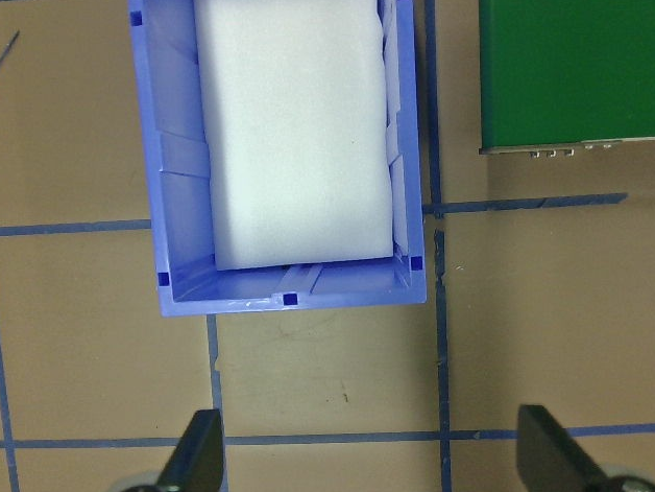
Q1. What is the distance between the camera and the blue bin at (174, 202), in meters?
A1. 0.375m

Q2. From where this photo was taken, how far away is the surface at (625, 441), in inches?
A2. 19.2in

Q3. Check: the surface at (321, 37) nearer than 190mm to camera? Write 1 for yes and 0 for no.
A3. 0

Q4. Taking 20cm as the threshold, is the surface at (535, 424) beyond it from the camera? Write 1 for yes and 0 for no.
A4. 0

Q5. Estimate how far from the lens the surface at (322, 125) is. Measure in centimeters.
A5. 43.9cm

